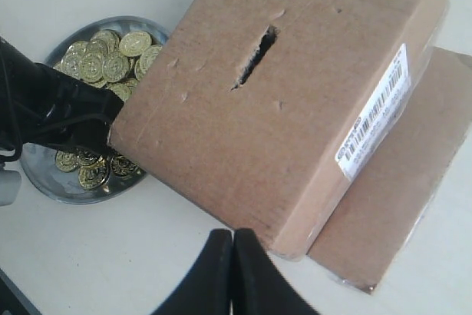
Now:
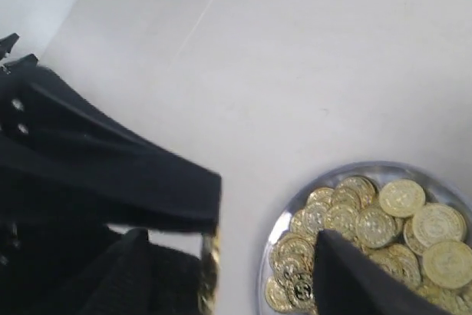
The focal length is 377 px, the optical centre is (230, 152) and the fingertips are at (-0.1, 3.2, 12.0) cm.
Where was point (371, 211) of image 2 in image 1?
[113, 55]
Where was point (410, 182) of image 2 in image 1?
[142, 32]
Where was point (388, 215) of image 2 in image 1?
[125, 56]
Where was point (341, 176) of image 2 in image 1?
[95, 30]
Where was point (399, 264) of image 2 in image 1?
[129, 91]
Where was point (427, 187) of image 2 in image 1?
[153, 34]
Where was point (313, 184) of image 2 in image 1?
[72, 38]
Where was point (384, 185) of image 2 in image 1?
[124, 35]
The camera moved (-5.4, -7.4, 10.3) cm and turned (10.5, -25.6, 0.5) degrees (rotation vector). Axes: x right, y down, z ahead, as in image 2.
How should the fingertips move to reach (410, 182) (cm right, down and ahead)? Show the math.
In image 1: (142, 32)
Lens distortion: small
With the camera's turn undone = (142, 32) rotated by (-10.5, 25.6, -0.5) degrees = (313, 106)
Disparity in x = 313 − 410 = -97 px
Pixels from centre = 313 − 230 = 83 px
Depth = (focal length × move right − pixels from centre × move ahead) / disparity = (377 × (-5.4) − 83 × 10.3) / (-97) = (-2035.8 − 854.9) / (-97) = -2890.7 / (-97) = 29.8 cm
Right of the camera ≈ 14.1 cm
Down from the camera ≈ 2.4 cm
From the fingertips = (right, down, depth) − fingertips = (14.1, 2.4, 29.8) − (-0.1, 3.2, 12.0) = (14.2, -0.8, 17.8) cm
Would the fingertips close on that exact spot? no
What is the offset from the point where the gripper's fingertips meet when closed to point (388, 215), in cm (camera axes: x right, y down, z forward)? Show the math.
In image 1: (125, 56)
Lens distortion: small
With the camera's turn undone = (125, 56) rotated by (-10.5, 25.6, -0.5) degrees = (297, 130)
Disparity in x = 297 − 388 = -91 px
Pixels from centre = 297 − 230 = 67 px
Depth = (focal length × move right − pixels from centre × move ahead) / disparity = (377 × (-5.4) − 67 × 10.3) / (-91) = (-2035.8 − 690.1) / (-91) = -2725.9 / (-91) = 30.0 cm
Right of the camera ≈ 12.4 cm
Down from the camera ≈ 5.0 cm
From the fingertips = (right, down, depth) − fingertips = (12.4, 5.0, 30.0) − (-0.1, 3.2, 12.0) = (12.5, 1.8, 18.0) cm
Would the fingertips close on that exact spot? no
